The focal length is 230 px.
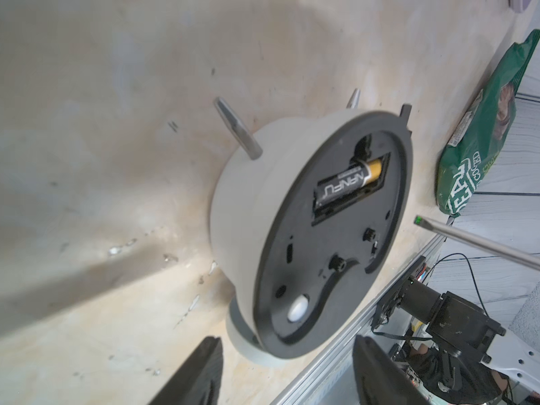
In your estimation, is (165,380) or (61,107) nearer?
(61,107)

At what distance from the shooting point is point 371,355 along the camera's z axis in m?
0.07

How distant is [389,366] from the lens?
69 millimetres

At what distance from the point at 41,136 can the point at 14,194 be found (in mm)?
18

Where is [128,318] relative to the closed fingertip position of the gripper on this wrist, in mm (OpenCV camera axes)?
(-70, -5, 13)

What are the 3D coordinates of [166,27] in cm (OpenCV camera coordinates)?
(-3.4, -5.3, 7.9)

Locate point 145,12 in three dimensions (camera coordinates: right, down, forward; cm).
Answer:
(-3.8, -5.4, 7.4)

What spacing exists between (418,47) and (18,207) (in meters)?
0.25

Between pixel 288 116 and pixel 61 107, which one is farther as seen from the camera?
pixel 288 116

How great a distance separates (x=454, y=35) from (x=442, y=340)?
1.357ft

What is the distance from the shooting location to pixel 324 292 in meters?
0.10

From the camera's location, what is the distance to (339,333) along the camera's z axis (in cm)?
31.2

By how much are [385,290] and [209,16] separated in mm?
434

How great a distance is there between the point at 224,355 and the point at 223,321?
0.106 feet

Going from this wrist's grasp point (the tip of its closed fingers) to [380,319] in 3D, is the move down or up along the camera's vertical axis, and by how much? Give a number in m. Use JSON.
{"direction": "down", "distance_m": 0.139}

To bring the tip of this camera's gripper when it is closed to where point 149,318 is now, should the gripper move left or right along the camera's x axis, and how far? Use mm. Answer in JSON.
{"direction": "left", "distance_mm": 64}

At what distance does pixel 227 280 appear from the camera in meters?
0.14

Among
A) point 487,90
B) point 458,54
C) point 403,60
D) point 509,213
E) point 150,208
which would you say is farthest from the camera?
point 509,213

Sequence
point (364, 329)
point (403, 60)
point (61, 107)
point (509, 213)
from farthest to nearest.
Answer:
point (509, 213) → point (364, 329) → point (403, 60) → point (61, 107)

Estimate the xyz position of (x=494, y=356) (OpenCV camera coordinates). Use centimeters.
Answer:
(33.8, 21.7, 31.3)

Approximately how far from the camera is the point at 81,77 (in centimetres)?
7.0

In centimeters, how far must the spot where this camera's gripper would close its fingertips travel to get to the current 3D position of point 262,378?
15.4

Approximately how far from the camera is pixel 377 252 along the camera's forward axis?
0.438ft

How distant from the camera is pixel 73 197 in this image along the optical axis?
7.8 cm

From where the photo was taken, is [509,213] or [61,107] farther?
[509,213]

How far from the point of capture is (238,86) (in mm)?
100

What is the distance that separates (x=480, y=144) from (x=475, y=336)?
27.9cm
